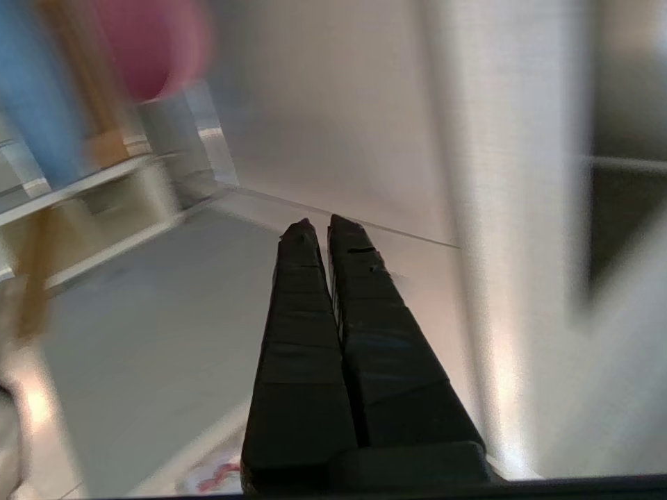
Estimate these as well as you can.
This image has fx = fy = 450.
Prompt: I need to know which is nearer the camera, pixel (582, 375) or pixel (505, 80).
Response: pixel (505, 80)

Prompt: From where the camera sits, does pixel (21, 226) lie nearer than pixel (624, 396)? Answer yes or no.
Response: Yes.

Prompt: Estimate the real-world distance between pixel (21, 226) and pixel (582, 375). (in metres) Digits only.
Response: 0.652

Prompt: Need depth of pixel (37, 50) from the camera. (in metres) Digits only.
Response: 0.348

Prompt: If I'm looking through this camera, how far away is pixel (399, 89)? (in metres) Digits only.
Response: 0.406

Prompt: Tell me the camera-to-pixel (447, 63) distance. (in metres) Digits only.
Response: 0.340

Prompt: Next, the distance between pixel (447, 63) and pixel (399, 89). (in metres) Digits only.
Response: 0.071

